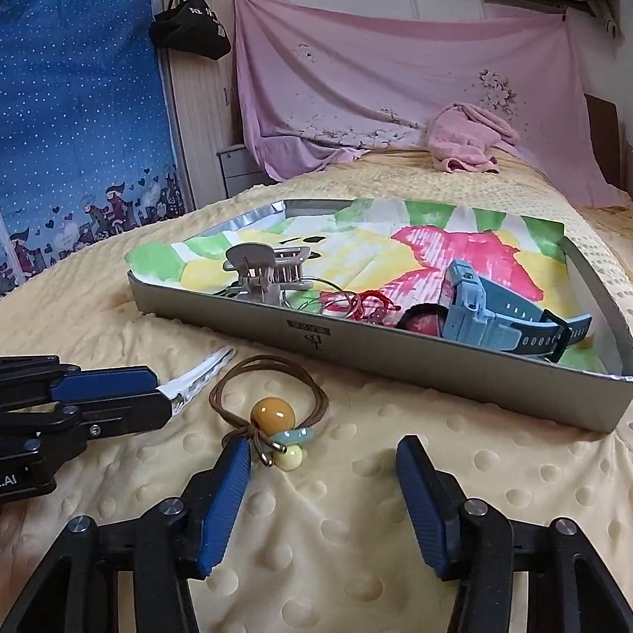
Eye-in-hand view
[request] Sliding the blue watch straight sideways out of the frame, which way is the shorter trip, left or right?
1) right
2) left
[reply] 1)
[request] If this photo were rotated 90 degrees clockwise, would the yellow bead at (271,414) be below or above the blue watch?
1) above
2) below
[reply] 1)
